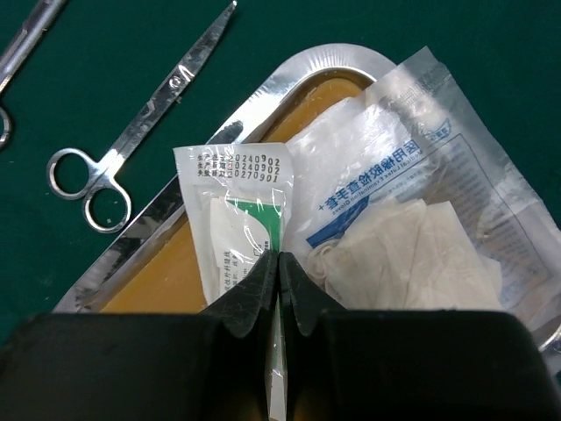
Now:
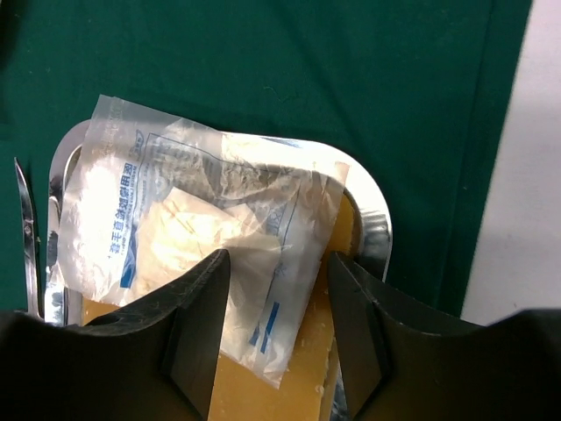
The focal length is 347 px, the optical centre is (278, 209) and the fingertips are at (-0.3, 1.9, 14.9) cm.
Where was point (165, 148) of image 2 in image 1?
[464, 159]
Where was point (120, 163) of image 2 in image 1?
[406, 135]
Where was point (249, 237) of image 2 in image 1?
[488, 298]
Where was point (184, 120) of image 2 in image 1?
[498, 148]
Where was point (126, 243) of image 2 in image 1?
[346, 207]
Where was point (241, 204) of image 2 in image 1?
[493, 260]
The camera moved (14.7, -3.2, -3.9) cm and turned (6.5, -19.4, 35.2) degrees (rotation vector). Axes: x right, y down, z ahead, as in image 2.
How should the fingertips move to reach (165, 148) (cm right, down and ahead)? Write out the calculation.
Match in image 1: (464, 159)
Lens distortion: small
Corrected for the turn = (464, 159) rotated by (-6.5, 19.4, -35.2) degrees = (564, 29)
Shift in x = 564 − 165 = 399 px
Pixels from centre = 564 − 278 = 286 px
Depth = (focal length × move right − pixels from centre × move ahead) ÷ shift = (347 × 14.7 − 286 × (-3.9)) ÷ 399 = (5100.9 − (-1115.4)) ÷ 399 = 6216.3 ÷ 399 = 15.6 cm
Right of the camera = (x − centre x) × depth ÷ focal length = (165 − 278) × 15.6 ÷ 347 = -5.1 cm
Down from the camera = (y − centre y) × depth ÷ focal length = (148 − 209) × 15.6 ÷ 347 = -2.7 cm
Offset = (right, down, depth) − fingertips = (-5.1, -2.7, 15.6) − (-0.3, 1.9, 14.9) = (-4.8, -4.6, 0.7) cm
Would the fingertips close on that exact spot? no
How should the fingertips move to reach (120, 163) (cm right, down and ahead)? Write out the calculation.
Match in image 1: (406, 135)
Lens distortion: small
Corrected for the turn = (406, 135) rotated by (-6.5, 19.4, -35.2) degrees = (479, 58)
Shift in x = 479 − 120 = 359 px
Pixels from centre = 479 − 278 = 201 px
Depth = (focal length × move right − pixels from centre × move ahead) ÷ shift = (347 × 14.7 − 201 × (-3.9)) ÷ 359 = (5100.9 − (-783.9)) ÷ 359 = 5884.8 ÷ 359 = 16.4 cm
Right of the camera = (x − centre x) × depth ÷ focal length = (120 − 278) × 16.4 ÷ 347 = -7.5 cm
Down from the camera = (y − centre y) × depth ÷ focal length = (163 − 209) × 16.4 ÷ 347 = -2.2 cm
Offset = (right, down, depth) − fingertips = (-7.5, -2.2, 16.4) − (-0.3, 1.9, 14.9) = (-7.2, -4.1, 1.5) cm
Would the fingertips close on that exact spot? no
